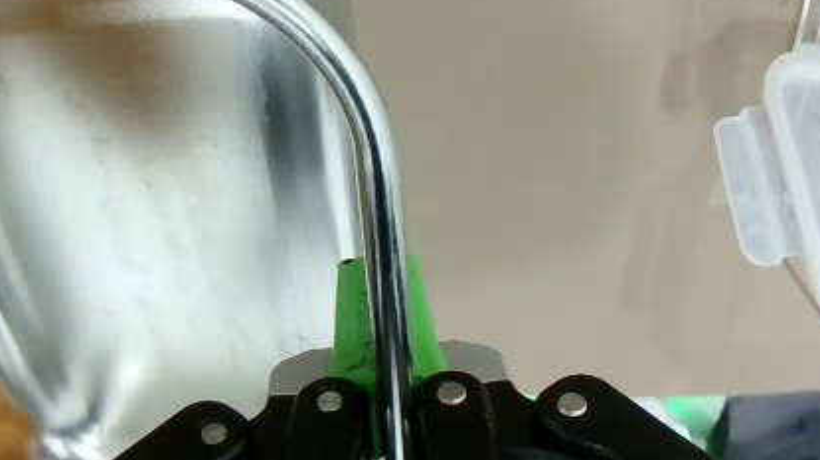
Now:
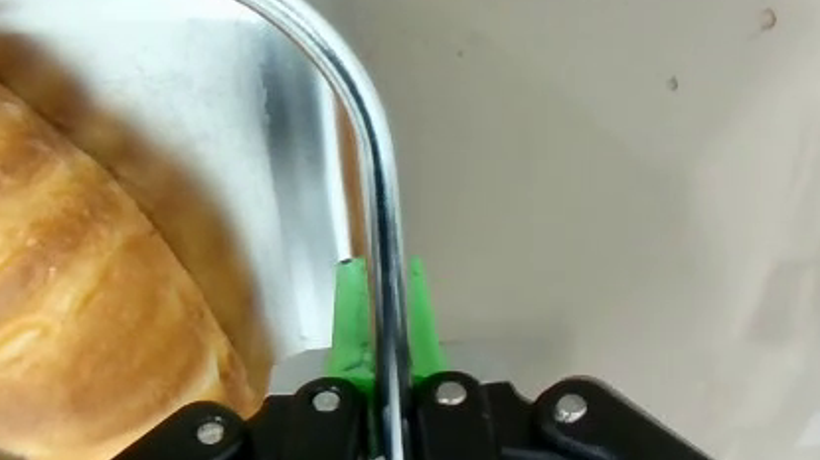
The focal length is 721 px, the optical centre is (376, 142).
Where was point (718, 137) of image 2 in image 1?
out of view
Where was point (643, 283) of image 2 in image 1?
[595, 59]
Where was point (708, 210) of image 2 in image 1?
[627, 17]
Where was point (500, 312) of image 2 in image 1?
[518, 73]
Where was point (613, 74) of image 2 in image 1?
out of view
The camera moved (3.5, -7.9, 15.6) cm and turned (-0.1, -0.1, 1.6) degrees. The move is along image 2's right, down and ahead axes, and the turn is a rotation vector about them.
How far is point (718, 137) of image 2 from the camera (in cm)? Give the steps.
Match in image 1: out of view, so can't triangulate
Depth by eye ≈ 15.5 cm
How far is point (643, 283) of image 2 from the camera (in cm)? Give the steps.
Match in image 1: (595, 59)
Lens distortion: too large to triangulate
Depth by eye ≈ 17.4 cm
